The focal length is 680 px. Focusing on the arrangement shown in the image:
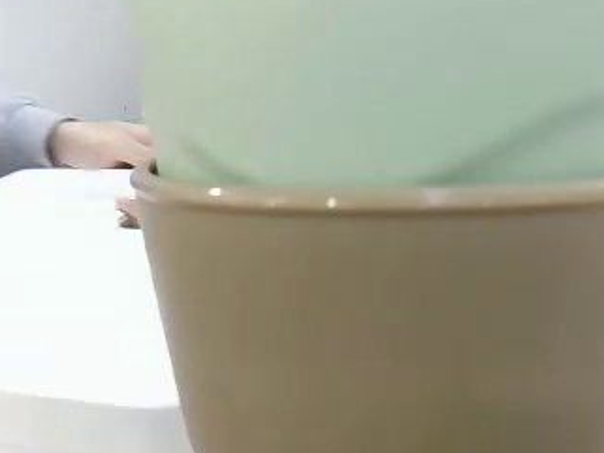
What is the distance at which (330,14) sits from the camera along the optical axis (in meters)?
0.061

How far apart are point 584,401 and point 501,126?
1.23 inches

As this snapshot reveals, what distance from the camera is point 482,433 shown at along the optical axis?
0.066 m

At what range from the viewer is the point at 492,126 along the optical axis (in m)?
0.062

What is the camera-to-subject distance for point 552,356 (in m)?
0.064

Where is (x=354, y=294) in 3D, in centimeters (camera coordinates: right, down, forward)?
(0.5, 0.6, 6.3)

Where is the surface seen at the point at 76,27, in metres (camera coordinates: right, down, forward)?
(-0.925, -0.831, 2.629)

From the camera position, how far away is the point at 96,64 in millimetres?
2878

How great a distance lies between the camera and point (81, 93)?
2.771m

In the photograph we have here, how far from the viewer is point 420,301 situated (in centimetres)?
6.2

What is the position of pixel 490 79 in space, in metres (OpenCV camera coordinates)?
(0.017, -0.014, 0.061)

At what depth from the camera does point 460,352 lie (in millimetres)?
63

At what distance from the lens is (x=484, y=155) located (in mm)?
62

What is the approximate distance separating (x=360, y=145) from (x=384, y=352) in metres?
0.020
